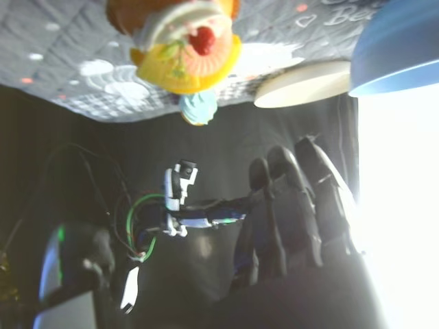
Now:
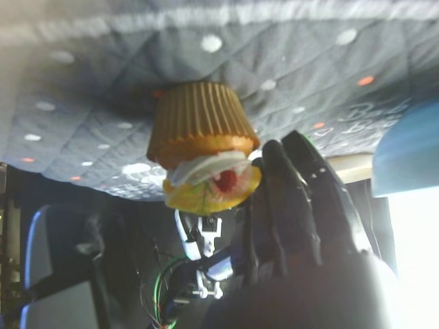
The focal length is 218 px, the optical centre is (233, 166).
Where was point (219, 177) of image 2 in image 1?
[196, 34]
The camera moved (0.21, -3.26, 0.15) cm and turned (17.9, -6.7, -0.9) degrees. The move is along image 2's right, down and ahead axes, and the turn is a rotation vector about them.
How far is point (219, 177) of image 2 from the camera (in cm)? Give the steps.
In image 1: (196, 34)
Lens distortion: small
With the camera's turn undone = (196, 34) rotated by (-17.9, 6.7, 0.9) degrees = (226, 115)
Shift in y = 115 - 177 = -62 px
Pixels from centre = 115 - 166 = -51 px
Depth = (focal length * move down - pixels from centre * move ahead) / shift = (218 * (-3.26) - (-51) * 0.15) / (-62) = (-710.68 - (-7.65)) / (-62) = -703.03 / (-62) = 11.3 cm
